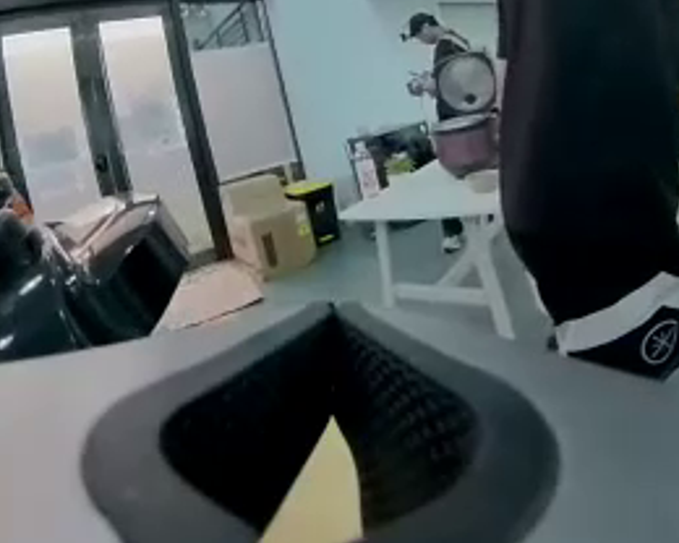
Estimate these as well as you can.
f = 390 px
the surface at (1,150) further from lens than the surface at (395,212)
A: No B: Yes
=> B
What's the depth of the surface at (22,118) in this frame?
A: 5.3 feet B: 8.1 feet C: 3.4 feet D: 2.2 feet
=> B
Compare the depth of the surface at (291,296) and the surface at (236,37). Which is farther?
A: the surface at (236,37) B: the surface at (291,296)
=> A
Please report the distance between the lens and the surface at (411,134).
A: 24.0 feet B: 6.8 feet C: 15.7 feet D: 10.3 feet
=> D
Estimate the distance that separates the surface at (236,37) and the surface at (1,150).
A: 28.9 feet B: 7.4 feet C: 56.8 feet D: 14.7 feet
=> B
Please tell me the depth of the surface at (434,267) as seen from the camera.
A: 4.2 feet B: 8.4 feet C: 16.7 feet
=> B
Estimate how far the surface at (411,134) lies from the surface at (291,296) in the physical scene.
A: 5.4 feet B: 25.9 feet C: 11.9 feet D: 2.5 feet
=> A
